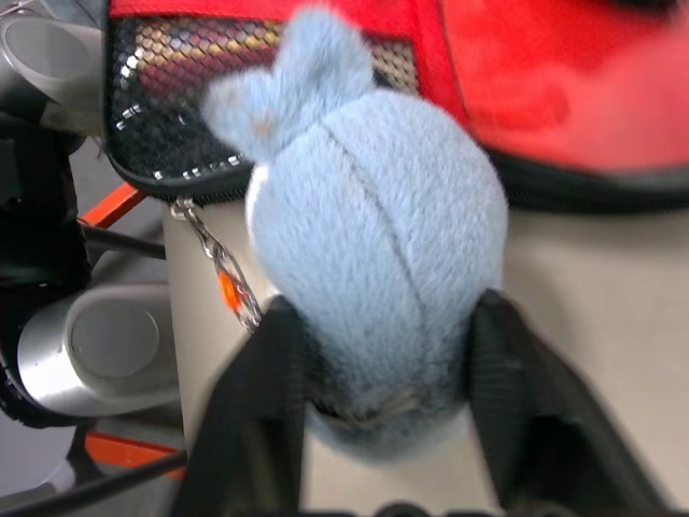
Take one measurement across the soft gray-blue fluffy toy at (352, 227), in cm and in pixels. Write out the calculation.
Physical span ≈ 5.1 cm
Endpoints: (258, 262), (497, 174)
Span in the image = √((497 - 258)² + (262 - 174)²) = 255 px
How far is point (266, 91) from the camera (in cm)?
7.8
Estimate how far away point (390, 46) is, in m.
0.15
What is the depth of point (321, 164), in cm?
7.7
